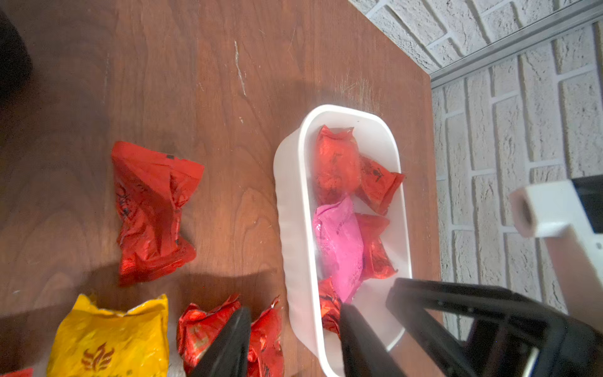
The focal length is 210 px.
Input: What's the distance from my viewpoint to the spot at pixel (426, 250) in centimetres? Answer in JSON.
Output: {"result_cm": 45.2}
Input: Give me the range from the camera to the spot at pixel (170, 259). In centimetres, please. Answer in JSON.
Output: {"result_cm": 15.7}
Input: Work out how far the spot at pixel (230, 146) is from the camera's viewpoint. In centimetres, please. Answer in JSON.
Output: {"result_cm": 20.9}
Input: Which is farther away in this picture, the spot at pixel (433, 75) or the spot at pixel (158, 197)? Answer in JSON.
Output: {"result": "spot at pixel (433, 75)"}
Input: Tell me the distance from the viewpoint to the spot at pixel (453, 93). In centimetres, please. Answer in JSON.
Output: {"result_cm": 54.0}
Input: Camera distance of the spot at pixel (520, 105) in centimetres? Answer in JSON.
Output: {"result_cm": 44.5}
Input: If I drew a straight line from the spot at pixel (453, 93) to the spot at pixel (158, 197), how long would it be in centimetres? Answer in JSON.
Output: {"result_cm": 67.8}
